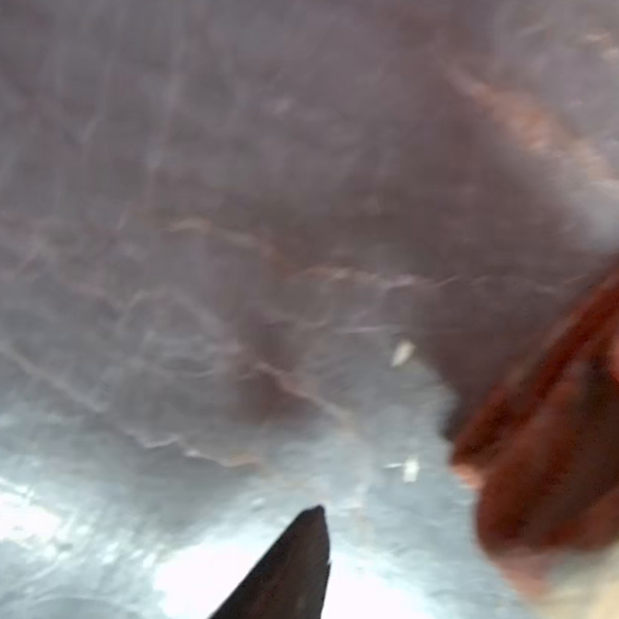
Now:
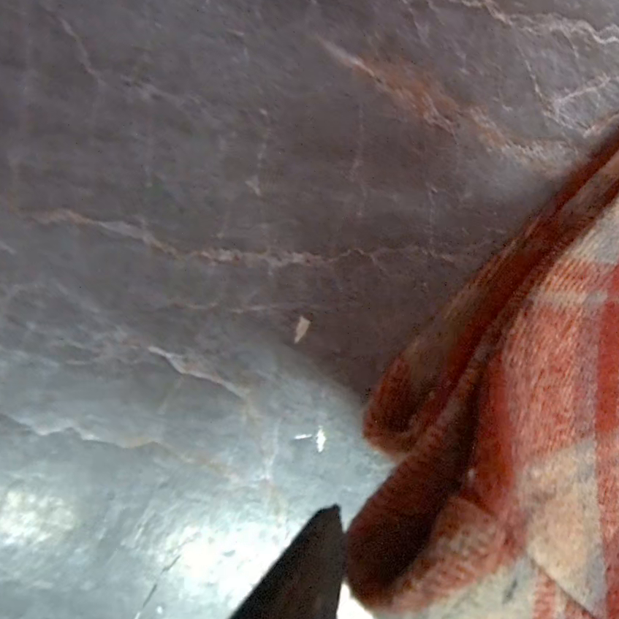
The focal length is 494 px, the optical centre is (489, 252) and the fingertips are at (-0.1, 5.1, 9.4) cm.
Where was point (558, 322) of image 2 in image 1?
out of view
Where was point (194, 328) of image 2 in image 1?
[302, 346]
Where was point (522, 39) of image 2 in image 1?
out of view
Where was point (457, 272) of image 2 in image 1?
[554, 304]
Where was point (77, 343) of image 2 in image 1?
[192, 354]
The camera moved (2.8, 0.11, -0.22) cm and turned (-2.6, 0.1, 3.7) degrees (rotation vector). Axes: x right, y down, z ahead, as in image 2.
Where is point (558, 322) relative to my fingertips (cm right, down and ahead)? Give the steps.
In image 1: out of view, so can't triangulate
Estimated depth ≈ 14.1 cm
Right of the camera = (x - centre x) × depth / focal length = (558 - 489) × 14.1 / 494 = 2.0 cm
Down from the camera = (y - centre y) × depth / focal length = (322 - 252) × 14.1 / 494 = 2.0 cm
Offset = (right, down, depth) - fingertips = (2.0, 2.0, 14.1) - (-0.1, 5.1, 9.4) = (2.1, -3.1, 4.7) cm
Would closing now pinch that exact spot? no
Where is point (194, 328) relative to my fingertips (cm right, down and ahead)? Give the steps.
In image 1: (302, 346)
Lens distortion: small
Without the rotation = (302, 346) rotated by (2.6, -0.1, -3.7) degrees = (308, 335)
Parallax in x = 308 - 194 = 114 px
Pixels from centre = 308 - 489 = -181 px
Depth = (focal length × move right - pixels from centre × move ahead) / parallax = (494 × 2.8 - (-181) × (-0.22)) / 114 = (1383.2 - 39.82) / 114 = 1343.38 / 114 = 11.8 cm
Right of the camera = (x - centre x) × depth / focal length = (194 - 489) × 11.8 / 494 = -7.0 cm
Down from the camera = (y - centre y) × depth / focal length = (328 - 252) × 11.8 / 494 = 1.8 cm
Offset = (right, down, depth) - fingertips = (-7.0, 1.8, 11.8) - (-0.1, 5.1, 9.4) = (-6.9, -3.3, 2.4) cm
Would closing now pinch that exact spot? no
